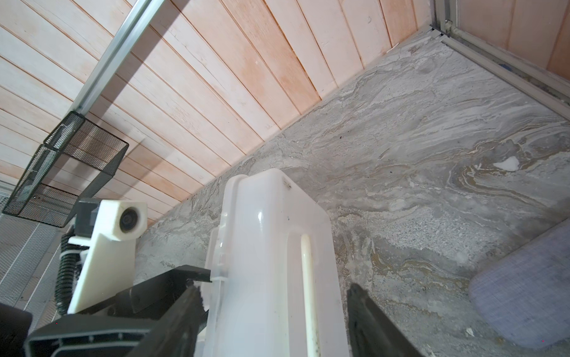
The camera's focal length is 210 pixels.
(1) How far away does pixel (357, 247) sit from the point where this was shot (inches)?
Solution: I'd say 13.3 in.
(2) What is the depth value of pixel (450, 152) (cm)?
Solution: Depth: 32.5 cm.
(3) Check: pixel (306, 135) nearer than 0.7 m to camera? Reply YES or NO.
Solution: YES
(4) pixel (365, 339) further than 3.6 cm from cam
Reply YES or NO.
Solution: YES
